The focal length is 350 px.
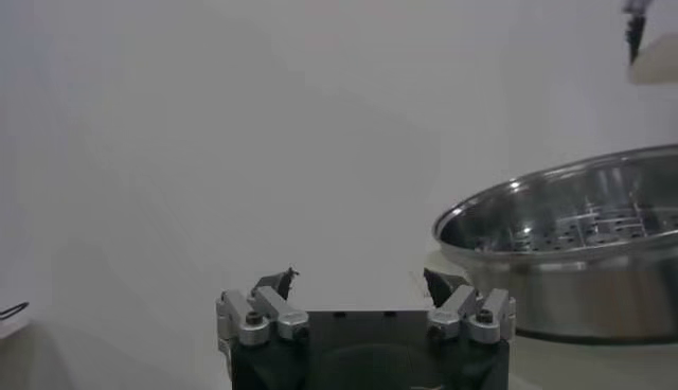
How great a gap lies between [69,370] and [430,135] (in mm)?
802

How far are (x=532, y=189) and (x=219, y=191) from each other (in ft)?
1.64

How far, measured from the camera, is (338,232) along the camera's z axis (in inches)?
25.91

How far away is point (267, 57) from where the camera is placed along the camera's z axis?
0.60 meters

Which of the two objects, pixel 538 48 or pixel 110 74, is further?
pixel 538 48

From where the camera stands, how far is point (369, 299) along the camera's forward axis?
2.246 ft

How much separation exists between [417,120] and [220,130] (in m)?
0.36

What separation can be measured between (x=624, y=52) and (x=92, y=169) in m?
1.00

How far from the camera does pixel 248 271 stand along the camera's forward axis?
649 mm

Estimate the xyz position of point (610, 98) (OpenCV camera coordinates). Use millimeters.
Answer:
(523, -190, 668)

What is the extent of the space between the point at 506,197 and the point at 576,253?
0.24m

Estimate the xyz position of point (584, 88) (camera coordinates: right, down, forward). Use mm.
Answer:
(467, -207, 662)

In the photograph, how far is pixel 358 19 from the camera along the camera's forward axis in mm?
609

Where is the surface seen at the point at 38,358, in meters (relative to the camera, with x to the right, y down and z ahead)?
(-0.553, 0.296, 0.632)

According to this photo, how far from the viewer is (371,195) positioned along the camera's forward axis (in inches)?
25.79

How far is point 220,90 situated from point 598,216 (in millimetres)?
592

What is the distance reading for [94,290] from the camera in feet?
2.05

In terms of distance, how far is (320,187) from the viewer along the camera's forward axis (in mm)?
643

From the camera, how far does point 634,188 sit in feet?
1.33

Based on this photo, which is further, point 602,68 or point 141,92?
point 602,68
